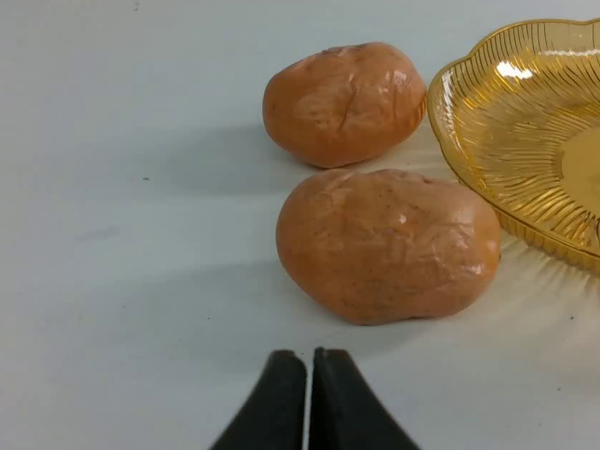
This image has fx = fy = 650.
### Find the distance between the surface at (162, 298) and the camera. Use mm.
300 mm

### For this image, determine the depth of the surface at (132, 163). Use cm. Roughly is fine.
38 cm

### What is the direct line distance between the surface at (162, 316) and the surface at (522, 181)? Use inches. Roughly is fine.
8 in

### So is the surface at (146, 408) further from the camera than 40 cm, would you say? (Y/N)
N

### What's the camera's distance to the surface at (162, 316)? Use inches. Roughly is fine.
11 in

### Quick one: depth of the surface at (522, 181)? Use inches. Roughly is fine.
13 in

